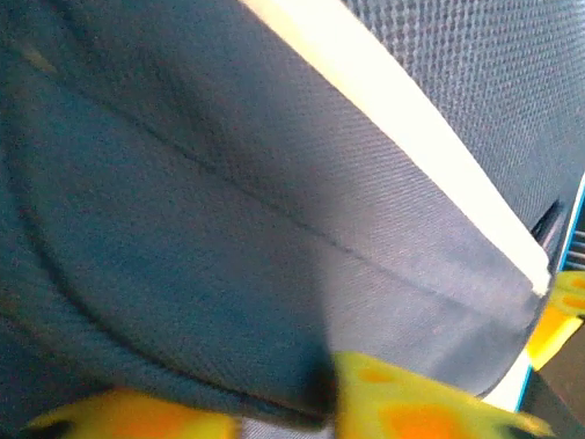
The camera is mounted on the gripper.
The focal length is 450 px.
Hey, which is nearer the camera, the spot at (421, 187) or the spot at (169, 402)?

The spot at (169, 402)

Please tell me the depth of the spot at (305, 385) as seen from the camera. In cm, please. Round it.

9 cm

Estimate the camera's range to the spot at (465, 401). In cm, please. Round it.

7 cm

From where this photo was taken, how far away is the spot at (269, 184)? In cm, please. Round it.

8 cm

